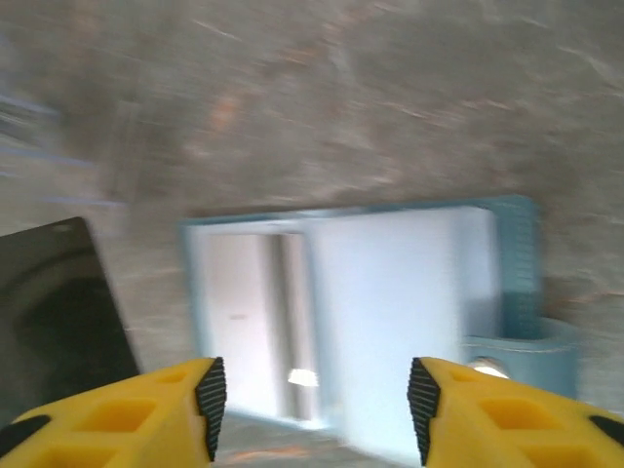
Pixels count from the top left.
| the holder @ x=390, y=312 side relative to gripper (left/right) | right |
